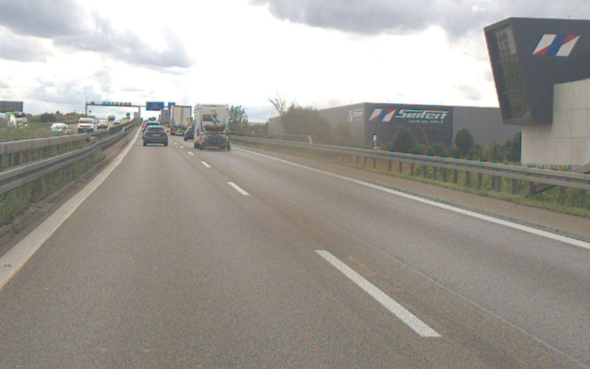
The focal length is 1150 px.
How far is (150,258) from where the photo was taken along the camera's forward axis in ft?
43.8

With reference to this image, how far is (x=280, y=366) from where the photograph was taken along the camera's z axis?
751 centimetres

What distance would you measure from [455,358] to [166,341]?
2020mm

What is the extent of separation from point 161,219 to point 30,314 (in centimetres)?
967

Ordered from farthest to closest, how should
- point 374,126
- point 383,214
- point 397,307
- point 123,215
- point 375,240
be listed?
point 374,126, point 383,214, point 123,215, point 375,240, point 397,307

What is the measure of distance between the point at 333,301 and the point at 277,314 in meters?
0.97

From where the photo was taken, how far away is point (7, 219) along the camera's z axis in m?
17.5

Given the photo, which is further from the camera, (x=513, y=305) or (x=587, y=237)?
(x=587, y=237)

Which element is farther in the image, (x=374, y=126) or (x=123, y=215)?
(x=374, y=126)

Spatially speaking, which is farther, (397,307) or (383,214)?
(383,214)

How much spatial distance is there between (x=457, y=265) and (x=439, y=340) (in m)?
4.93

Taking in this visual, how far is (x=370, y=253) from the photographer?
14.3 meters

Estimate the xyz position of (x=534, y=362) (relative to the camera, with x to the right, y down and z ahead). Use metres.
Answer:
(1.58, 1.12, 7.85)

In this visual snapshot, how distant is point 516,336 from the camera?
29.2 feet

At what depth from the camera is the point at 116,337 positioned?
8404 mm

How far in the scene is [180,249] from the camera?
47.6ft

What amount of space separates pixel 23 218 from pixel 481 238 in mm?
7385

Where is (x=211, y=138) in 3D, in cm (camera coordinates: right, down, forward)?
(-510, -267, 7016)

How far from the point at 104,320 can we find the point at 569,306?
4163 mm

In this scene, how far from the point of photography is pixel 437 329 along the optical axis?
9136mm

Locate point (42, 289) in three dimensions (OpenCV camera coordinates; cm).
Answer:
(-237, 95, 1065)

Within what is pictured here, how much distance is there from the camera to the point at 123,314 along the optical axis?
9.31m

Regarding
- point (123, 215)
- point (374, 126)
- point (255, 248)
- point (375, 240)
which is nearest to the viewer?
point (255, 248)
